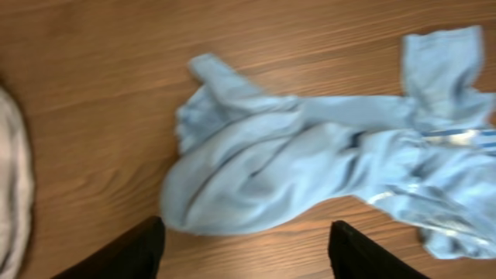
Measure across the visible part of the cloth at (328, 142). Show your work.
Physical size ≈ 37.4 cm
Endpoints: (180, 142), (477, 142)
Size in pixels = 477 - 180 = 297 px
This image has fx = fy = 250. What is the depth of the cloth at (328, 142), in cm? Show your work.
Depth = focal length * physical size / size in pixels = 250 * 37.4 / 297 = 31.5 cm
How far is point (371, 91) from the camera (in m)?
0.337
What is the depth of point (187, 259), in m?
0.324
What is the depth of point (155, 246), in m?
0.088
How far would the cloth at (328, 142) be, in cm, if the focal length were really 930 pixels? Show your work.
Depth = focal length * physical size / size in pixels = 930 * 37.4 / 297 = 117.1 cm
